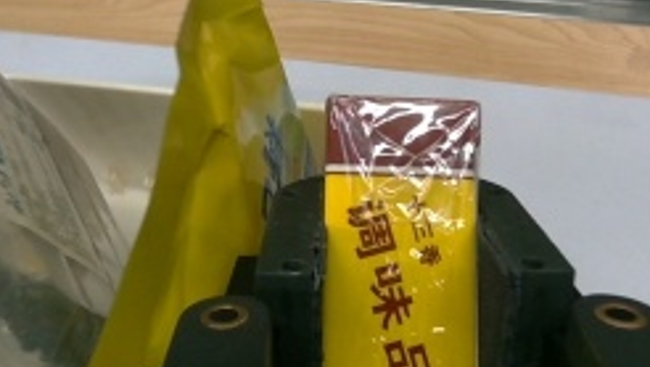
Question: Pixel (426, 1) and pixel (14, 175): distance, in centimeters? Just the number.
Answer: 115.4

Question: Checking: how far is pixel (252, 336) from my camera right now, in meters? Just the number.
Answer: 0.065

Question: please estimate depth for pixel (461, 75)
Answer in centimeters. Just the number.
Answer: 37.4

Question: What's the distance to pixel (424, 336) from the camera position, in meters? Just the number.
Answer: 0.085

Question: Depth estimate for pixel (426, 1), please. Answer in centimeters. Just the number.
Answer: 121.0

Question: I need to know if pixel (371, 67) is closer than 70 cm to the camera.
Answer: yes

